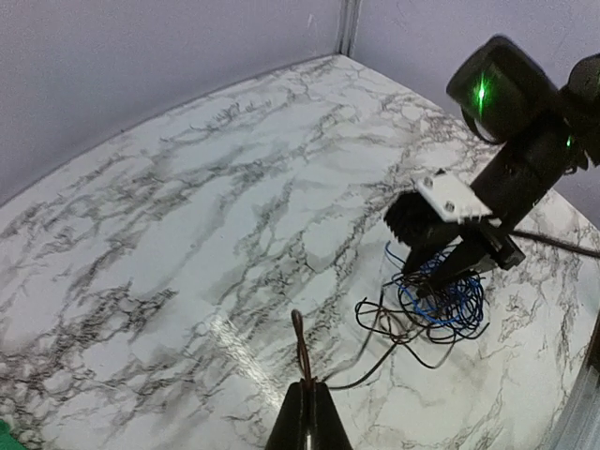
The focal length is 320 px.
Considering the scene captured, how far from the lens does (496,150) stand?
47.9cm

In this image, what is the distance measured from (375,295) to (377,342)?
0.05 m

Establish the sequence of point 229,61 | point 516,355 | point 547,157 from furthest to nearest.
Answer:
point 229,61
point 516,355
point 547,157

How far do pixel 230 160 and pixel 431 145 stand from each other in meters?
0.31

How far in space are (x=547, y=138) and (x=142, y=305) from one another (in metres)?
0.40

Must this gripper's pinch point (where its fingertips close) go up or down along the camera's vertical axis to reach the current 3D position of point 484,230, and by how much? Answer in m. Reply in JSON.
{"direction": "up", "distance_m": 0.054}

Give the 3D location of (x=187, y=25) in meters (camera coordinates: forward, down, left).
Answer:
(0.426, -0.342, 0.198)

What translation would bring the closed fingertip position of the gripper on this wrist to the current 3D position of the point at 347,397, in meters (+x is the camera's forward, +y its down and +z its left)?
(0.154, 0.091, -0.035)

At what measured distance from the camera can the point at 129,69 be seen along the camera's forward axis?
0.41 metres

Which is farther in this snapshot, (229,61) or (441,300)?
(229,61)

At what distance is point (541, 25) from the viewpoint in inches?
13.54

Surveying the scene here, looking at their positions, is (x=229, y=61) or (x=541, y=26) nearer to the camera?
(x=541, y=26)

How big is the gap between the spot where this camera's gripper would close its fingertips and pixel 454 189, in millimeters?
177

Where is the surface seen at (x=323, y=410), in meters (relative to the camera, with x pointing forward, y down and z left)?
(0.073, 0.047, -0.005)

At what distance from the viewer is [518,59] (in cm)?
16.3

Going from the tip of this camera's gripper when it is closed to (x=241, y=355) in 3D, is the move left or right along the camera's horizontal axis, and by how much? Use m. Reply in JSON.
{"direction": "left", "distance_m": 0.059}

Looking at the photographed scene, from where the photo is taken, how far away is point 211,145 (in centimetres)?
43.2

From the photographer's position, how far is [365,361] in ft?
0.88

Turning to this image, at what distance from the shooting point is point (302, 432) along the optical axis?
0.07 meters

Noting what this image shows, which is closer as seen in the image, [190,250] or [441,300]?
[441,300]

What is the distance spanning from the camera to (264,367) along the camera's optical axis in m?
0.26

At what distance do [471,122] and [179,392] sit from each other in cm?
33.2

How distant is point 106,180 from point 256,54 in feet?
1.25

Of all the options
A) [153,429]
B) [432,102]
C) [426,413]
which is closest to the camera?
[153,429]

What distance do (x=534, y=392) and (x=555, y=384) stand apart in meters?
0.04

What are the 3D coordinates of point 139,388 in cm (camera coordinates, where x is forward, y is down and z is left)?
(23.6, 14.3, 15.1)

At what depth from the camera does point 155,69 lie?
44.4cm
